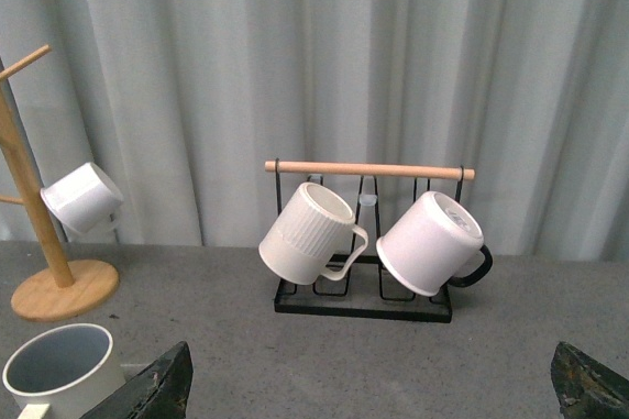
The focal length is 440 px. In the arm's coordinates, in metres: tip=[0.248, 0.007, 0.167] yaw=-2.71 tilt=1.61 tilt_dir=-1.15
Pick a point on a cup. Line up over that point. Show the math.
Cup: at (316, 222)
Spot straight below the gripper: below the image
Gap right in the image ≈ -0.023 m
Gap up in the image ≈ 0.359 m
Image right, in the arm's axes = (cos(yaw), sin(yaw)) = (cos(-2.71), sin(-2.71)) = (-0.908, -0.418)
Image up, in the arm's axes = (-sin(yaw), cos(yaw)) = (0.418, -0.908)
Move = gap right × image right + gap up × image up = -0.023 × (-0.908, -0.418) + 0.359 × (0.418, -0.908) = (0.171, -0.316) m
Target = tip + move = (0.248, 0.007) + (0.171, -0.316) = (0.419, -0.309) m
Distance to move = √(0.171² + (-0.316)²) = 0.359 m
Lined up before the move (within 0.02 m)? 0.359 ≥ 0.02, so no
